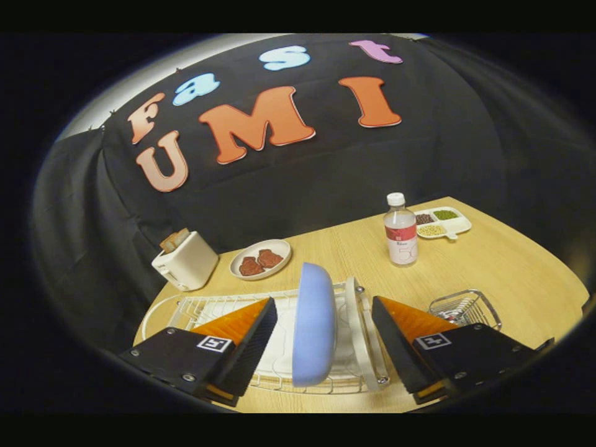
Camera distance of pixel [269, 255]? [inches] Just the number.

22.7

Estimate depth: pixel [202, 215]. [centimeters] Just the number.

75.2

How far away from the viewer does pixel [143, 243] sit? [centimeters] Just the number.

82.4

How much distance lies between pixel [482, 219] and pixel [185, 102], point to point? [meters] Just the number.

1.034

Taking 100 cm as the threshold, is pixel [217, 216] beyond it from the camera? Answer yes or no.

no

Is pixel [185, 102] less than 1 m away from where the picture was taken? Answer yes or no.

yes

